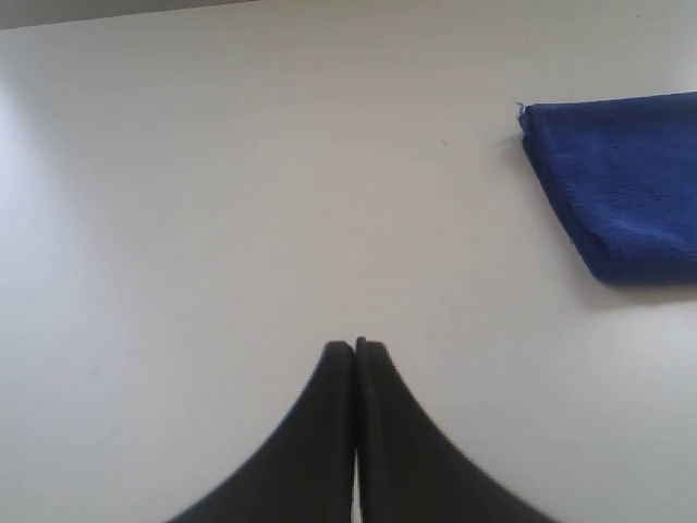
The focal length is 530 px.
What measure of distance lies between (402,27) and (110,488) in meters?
0.495

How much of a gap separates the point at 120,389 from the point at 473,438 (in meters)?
0.159

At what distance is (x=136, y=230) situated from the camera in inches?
13.26

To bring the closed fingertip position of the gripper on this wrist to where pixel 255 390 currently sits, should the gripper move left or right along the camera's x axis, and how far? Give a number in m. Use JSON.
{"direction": "left", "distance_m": 0.043}

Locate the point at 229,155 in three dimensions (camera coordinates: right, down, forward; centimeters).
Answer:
(-8.7, -6.1, 39.8)

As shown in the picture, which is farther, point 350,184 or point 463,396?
point 350,184

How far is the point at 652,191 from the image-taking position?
1.053 ft

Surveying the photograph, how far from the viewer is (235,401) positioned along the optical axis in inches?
9.50

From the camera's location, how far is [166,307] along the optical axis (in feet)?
0.940

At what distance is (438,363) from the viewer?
0.821 feet

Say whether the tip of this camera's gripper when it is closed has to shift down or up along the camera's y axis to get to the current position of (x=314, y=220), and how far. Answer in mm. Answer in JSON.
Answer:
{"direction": "up", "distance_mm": 42}

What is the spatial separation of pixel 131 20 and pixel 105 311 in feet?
1.546

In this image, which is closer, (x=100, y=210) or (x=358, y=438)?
(x=358, y=438)

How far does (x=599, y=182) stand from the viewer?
32.5 cm

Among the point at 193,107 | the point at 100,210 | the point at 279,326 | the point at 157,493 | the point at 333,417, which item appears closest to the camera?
the point at 333,417

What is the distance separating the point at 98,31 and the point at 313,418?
65.0 cm

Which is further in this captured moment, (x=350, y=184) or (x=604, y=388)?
(x=350, y=184)

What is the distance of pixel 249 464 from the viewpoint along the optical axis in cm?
7.1

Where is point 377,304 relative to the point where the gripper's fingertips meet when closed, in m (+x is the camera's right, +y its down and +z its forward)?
(0.014, 0.003, 0.159)

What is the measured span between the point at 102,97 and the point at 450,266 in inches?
14.14

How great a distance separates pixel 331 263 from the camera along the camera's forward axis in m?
0.304

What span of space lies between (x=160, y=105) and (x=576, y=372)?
15.23 inches

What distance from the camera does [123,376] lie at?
0.255m

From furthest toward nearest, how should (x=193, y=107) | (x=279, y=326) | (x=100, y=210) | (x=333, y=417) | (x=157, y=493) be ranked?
(x=193, y=107) > (x=100, y=210) > (x=279, y=326) > (x=157, y=493) > (x=333, y=417)

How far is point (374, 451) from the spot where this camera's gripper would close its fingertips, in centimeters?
4.3

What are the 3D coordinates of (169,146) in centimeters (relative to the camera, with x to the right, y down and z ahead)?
(-13.5, -6.9, 41.1)

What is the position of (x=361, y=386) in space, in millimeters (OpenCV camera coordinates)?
(3, 26, 94)
